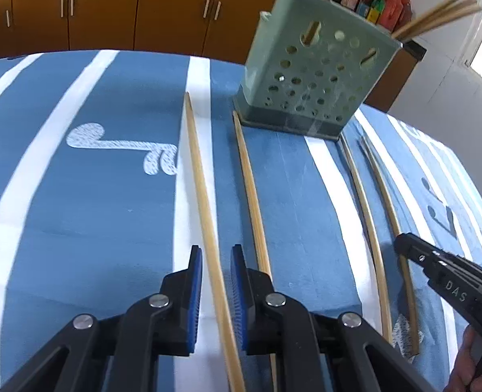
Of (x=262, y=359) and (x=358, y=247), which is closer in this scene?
(x=262, y=359)

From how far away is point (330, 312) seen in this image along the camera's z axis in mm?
148

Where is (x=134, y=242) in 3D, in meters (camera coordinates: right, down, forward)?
(-0.065, 0.028, 0.139)

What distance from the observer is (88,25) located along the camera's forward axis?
873mm

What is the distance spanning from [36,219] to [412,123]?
212.0 cm

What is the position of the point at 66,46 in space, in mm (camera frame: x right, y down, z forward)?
(-930, -827, 913)

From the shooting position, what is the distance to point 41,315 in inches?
3.60

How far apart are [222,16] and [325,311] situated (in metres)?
1.352

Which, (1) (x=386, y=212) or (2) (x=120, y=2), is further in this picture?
(2) (x=120, y=2)

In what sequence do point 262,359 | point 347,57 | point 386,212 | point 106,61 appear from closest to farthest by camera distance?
point 262,359
point 347,57
point 386,212
point 106,61

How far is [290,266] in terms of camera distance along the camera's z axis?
0.162 m

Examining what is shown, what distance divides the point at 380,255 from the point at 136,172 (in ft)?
0.688

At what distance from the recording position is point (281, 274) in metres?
0.157

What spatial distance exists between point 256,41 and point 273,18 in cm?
4.0

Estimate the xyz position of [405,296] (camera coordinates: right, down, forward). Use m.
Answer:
(0.151, 0.090, 0.174)

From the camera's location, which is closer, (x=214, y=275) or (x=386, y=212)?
(x=214, y=275)

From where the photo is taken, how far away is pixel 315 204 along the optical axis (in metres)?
0.205

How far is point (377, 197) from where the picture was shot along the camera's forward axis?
0.798ft

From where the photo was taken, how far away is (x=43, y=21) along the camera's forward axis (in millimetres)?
739

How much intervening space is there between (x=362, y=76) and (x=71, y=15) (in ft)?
4.566

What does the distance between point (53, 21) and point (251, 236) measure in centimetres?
147.5

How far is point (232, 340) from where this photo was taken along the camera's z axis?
11.8 cm

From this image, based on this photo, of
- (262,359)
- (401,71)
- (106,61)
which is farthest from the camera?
(401,71)
